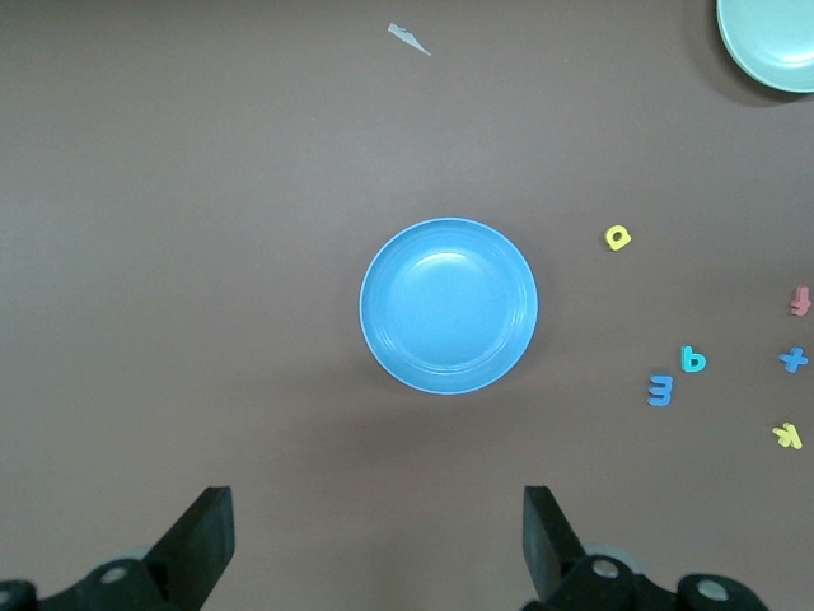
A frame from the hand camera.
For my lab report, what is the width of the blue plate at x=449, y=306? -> about 20.0 cm
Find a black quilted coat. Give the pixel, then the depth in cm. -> not in view
